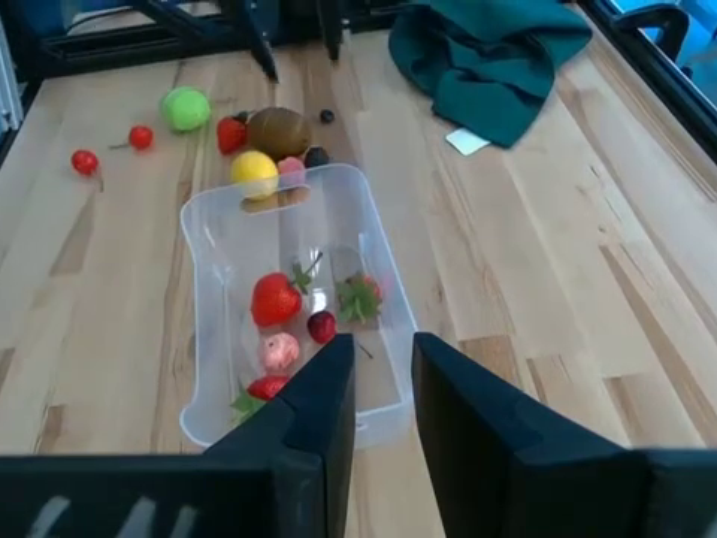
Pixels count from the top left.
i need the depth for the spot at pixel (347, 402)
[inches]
About 3.0 in
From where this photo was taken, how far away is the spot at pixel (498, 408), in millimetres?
About 71 mm
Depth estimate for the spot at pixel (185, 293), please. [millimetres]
About 411 mm
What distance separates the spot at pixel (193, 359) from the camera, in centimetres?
About 37.4 cm
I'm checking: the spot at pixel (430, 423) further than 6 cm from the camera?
Yes
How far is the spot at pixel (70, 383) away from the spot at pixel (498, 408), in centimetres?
About 38.9 cm
